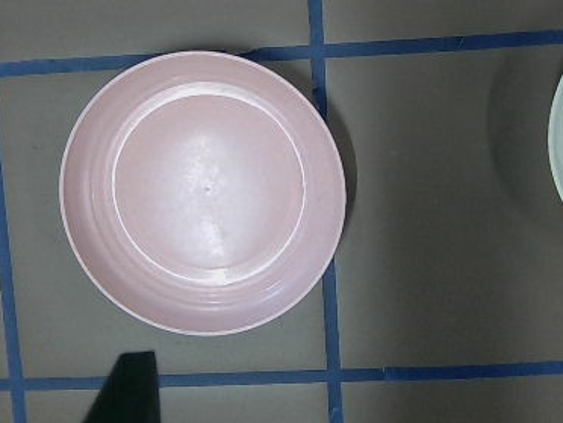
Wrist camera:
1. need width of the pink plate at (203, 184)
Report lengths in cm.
approx. 20.3cm
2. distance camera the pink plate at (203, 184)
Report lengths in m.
approx. 0.512m
